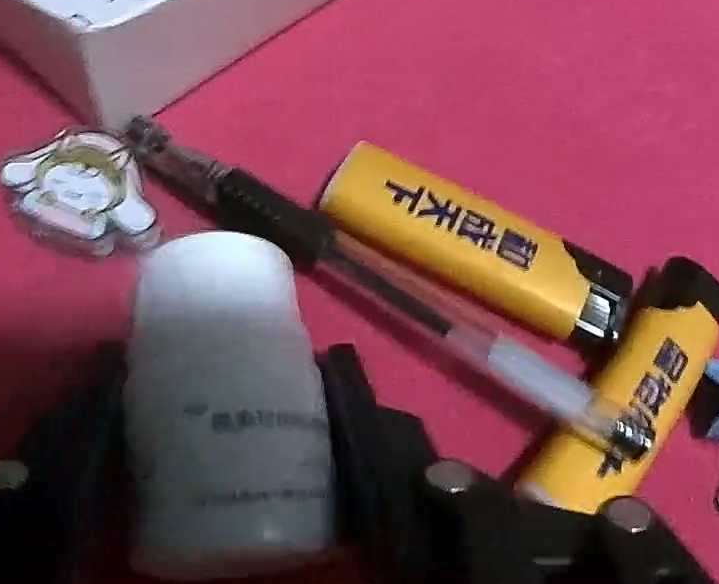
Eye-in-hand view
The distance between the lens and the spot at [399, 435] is 10cm.
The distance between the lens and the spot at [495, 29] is 20cm.
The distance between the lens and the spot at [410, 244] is 14cm.
